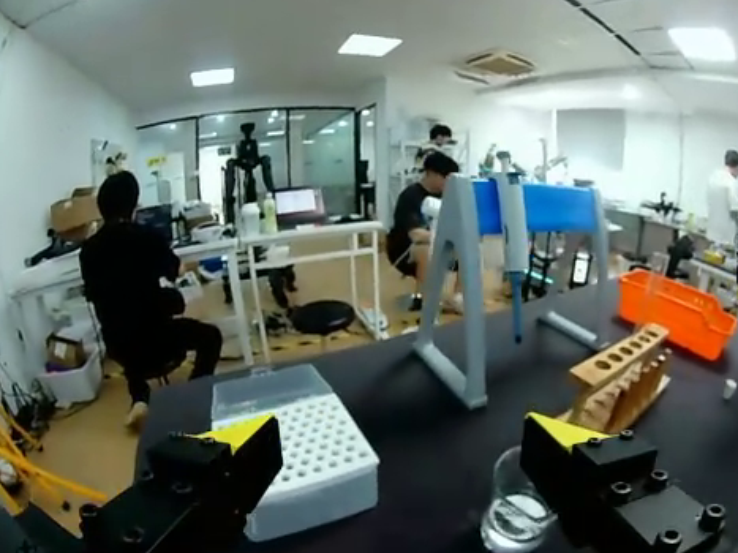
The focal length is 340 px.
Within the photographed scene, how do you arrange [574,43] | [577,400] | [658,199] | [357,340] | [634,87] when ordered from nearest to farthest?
[577,400] → [357,340] → [574,43] → [634,87] → [658,199]

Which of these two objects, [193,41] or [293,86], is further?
[293,86]

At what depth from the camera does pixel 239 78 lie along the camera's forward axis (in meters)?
4.009

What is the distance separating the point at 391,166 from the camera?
4.832 meters

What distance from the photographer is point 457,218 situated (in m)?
0.367

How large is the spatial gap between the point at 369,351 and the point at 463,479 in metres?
0.278

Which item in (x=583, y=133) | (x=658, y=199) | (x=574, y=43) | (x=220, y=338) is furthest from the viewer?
(x=583, y=133)

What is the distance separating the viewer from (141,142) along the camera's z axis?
4.438 m

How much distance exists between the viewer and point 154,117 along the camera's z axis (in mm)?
4374

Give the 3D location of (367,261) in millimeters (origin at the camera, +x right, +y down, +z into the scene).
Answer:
(-19, -180, 4054)

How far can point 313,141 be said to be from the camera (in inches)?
222.30

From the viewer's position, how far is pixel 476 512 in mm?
234

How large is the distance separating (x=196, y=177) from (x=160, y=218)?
402.3 cm

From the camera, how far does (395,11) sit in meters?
2.392

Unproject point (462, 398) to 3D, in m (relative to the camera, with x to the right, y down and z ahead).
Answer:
(0.116, 0.155, 0.392)

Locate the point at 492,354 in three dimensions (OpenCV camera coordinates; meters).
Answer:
(0.195, 0.124, 0.497)

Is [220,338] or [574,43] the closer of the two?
[220,338]

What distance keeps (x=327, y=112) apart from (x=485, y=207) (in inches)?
236.69

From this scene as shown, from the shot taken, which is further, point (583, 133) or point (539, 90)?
point (583, 133)

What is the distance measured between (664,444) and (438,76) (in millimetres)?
5363

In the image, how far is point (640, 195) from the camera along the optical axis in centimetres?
393.5

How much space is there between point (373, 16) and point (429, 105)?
2372 mm

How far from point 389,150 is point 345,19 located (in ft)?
7.705
